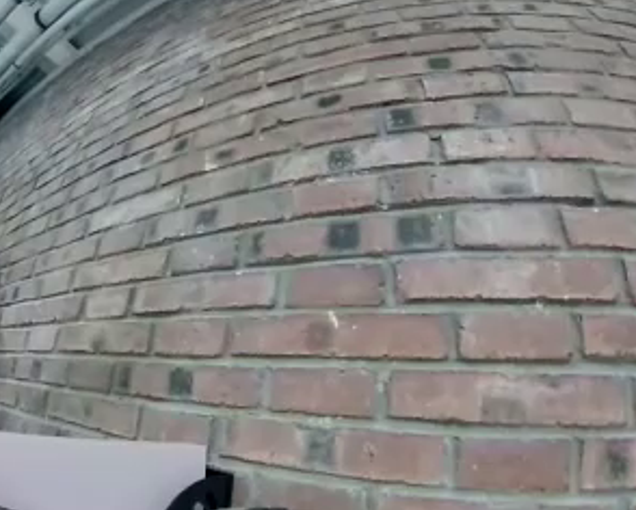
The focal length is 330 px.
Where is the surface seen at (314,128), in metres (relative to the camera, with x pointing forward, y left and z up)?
(0.492, 0.002, 0.186)

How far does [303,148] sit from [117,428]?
47.4 centimetres

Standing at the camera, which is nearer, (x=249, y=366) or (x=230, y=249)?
(x=249, y=366)

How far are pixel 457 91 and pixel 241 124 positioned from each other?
332 millimetres

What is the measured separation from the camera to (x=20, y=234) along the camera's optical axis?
0.689 metres

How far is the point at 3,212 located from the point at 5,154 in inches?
21.81

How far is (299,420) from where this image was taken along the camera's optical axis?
303 millimetres

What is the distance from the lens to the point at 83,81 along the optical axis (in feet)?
3.409

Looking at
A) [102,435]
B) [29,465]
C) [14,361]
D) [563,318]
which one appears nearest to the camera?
[29,465]

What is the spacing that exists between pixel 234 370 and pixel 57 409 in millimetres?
354

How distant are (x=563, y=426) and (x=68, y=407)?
65.3 centimetres

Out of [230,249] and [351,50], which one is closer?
[230,249]

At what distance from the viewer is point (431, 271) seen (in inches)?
13.58

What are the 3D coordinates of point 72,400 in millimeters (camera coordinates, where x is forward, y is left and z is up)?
(391, 387, -212)

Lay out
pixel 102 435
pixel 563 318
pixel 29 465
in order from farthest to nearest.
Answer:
pixel 102 435, pixel 563 318, pixel 29 465

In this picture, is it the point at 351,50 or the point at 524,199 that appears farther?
the point at 351,50

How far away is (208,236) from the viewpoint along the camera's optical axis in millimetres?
455

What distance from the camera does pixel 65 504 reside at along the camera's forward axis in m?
0.152

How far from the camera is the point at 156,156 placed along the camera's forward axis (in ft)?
1.934

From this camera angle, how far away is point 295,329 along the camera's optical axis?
0.352 metres

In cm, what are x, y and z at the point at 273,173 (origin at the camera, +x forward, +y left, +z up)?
(47.1, 6.0, 11.6)

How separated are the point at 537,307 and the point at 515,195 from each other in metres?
0.132

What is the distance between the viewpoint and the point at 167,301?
42.0 centimetres
